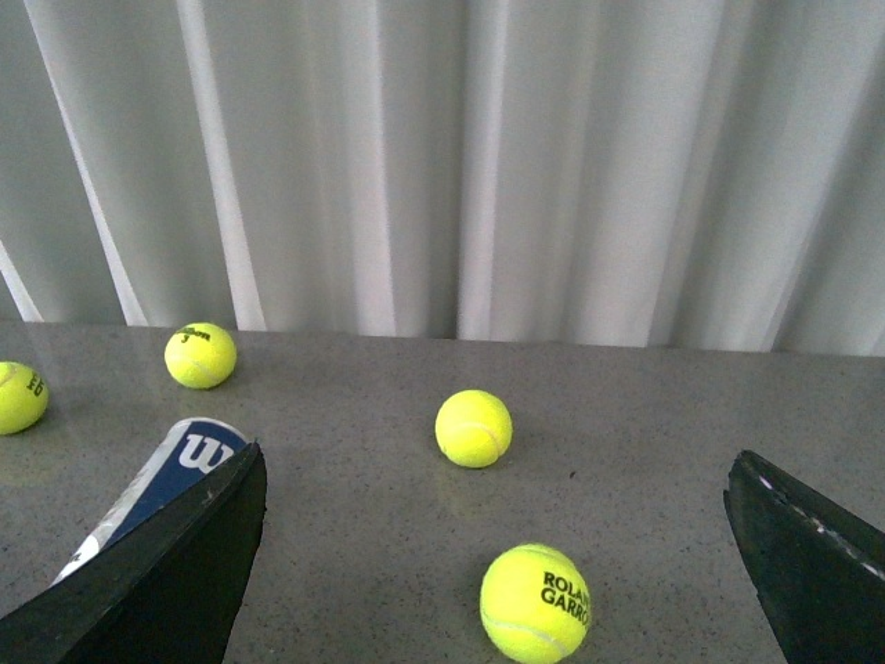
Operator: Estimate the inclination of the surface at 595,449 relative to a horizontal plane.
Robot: 0°
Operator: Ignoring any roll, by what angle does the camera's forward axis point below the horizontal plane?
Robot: 29°
